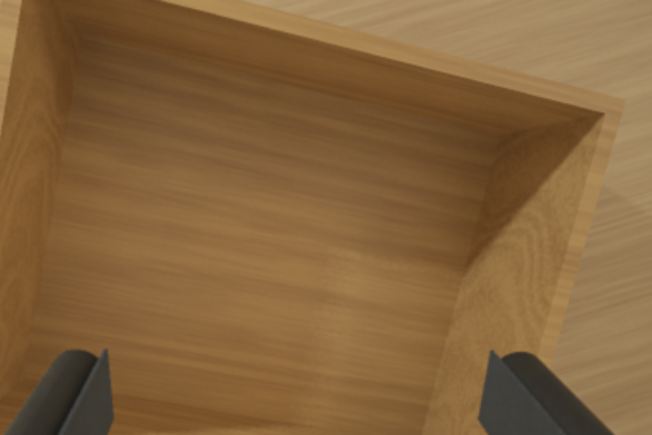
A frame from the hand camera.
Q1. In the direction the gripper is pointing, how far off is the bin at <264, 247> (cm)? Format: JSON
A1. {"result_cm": 19.1}

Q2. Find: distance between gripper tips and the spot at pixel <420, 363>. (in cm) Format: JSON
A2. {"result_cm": 22.7}

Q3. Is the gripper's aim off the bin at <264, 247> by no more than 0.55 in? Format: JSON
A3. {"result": false}

